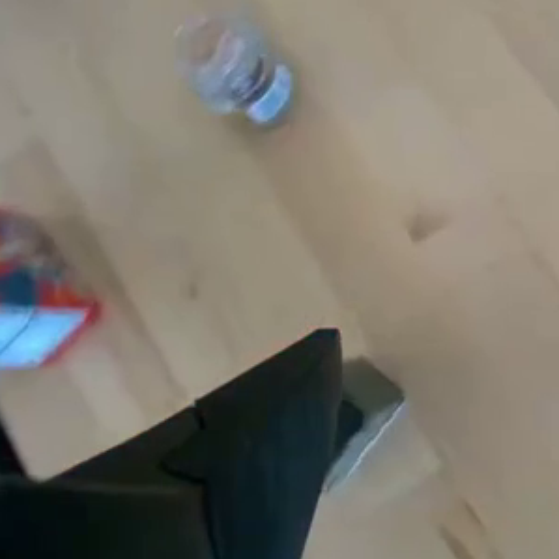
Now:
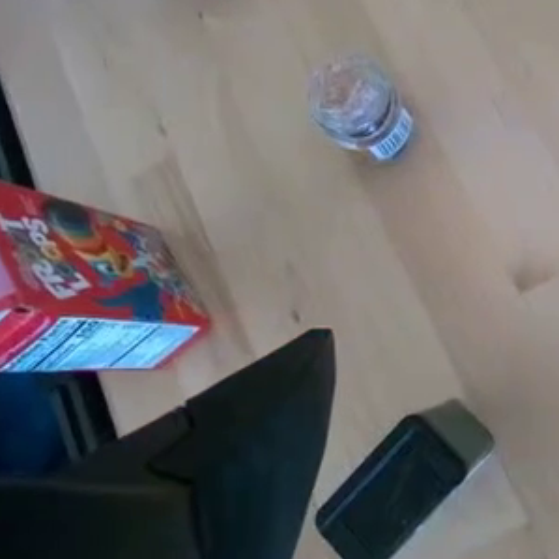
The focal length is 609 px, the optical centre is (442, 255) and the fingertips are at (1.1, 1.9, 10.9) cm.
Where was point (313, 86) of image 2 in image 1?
[179, 44]
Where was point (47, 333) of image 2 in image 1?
out of view
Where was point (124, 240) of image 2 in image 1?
out of view
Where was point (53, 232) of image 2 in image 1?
out of view
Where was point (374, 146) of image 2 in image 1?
[253, 107]
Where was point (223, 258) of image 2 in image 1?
[106, 240]
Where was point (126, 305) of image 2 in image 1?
out of view
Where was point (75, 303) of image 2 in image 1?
out of view
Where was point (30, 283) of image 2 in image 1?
out of view
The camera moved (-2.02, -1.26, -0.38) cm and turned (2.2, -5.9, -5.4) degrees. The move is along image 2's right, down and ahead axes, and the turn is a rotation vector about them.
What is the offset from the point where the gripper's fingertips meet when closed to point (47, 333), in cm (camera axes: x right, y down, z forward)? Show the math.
Same point in image 1: out of view, so can't triangulate
Depth by eye ≈ 23.7 cm
Right of the camera ≈ -15.6 cm
Down from the camera ≈ 3.1 cm
From the fingertips = (right, down, depth) - fingertips = (-15.6, 3.1, 23.7) - (1.1, 1.9, 10.9) = (-16.7, 1.2, 12.8) cm
Between the fingers? no
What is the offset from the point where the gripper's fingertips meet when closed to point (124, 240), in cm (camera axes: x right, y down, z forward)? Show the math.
Same point in image 1: out of view, so can't triangulate
Depth by eye ≈ 31.2 cm
Right of the camera ≈ -16.5 cm
Down from the camera ≈ -0.8 cm
From the fingertips = (right, down, depth) - fingertips = (-16.5, -0.8, 31.2) - (1.1, 1.9, 10.9) = (-17.6, -2.7, 20.3) cm
Between the fingers? no
